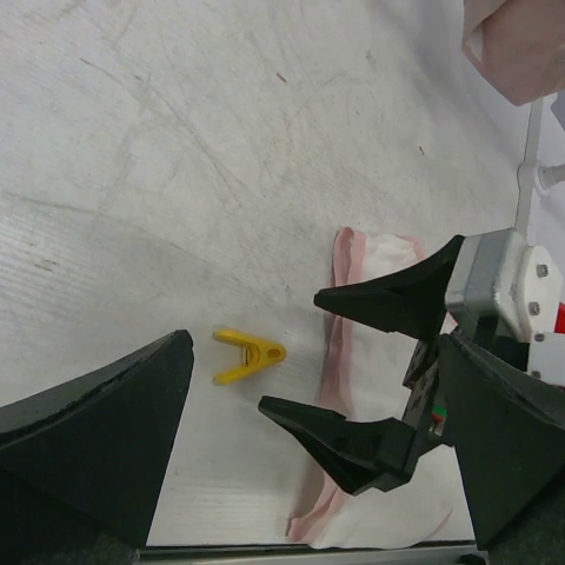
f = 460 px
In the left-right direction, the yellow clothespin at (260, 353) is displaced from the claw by 5 centimeters left.
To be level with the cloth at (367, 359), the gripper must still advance 13 centimeters.
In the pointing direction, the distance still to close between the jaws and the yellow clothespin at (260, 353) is 9 centimeters.
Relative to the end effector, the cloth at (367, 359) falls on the right.
